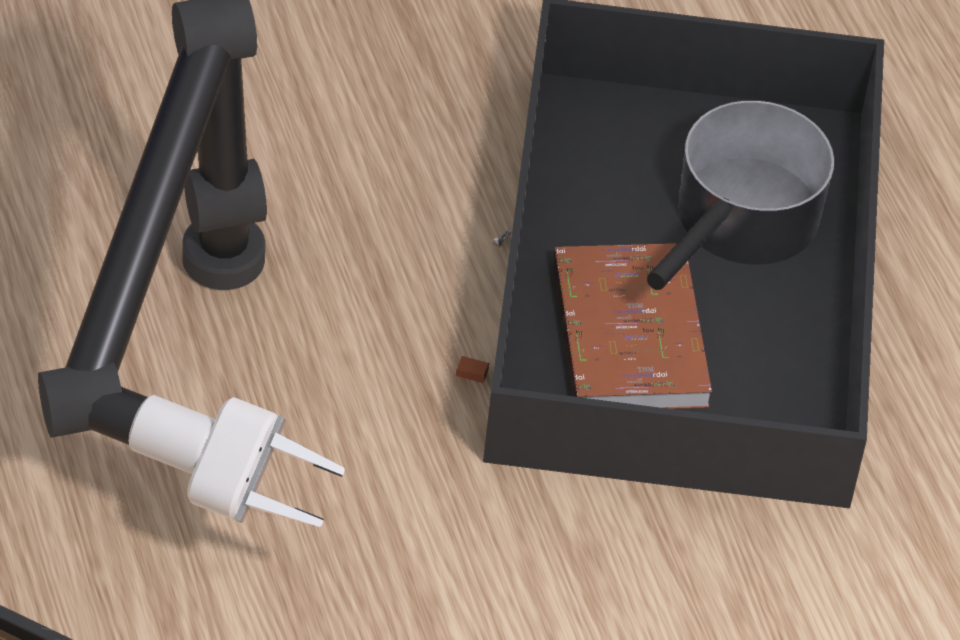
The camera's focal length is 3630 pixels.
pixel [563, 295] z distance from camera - 405 cm
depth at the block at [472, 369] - 399 cm
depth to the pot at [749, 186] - 421 cm
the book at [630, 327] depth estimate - 402 cm
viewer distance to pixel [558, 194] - 418 cm
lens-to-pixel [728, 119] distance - 418 cm
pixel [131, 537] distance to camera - 383 cm
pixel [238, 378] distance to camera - 398 cm
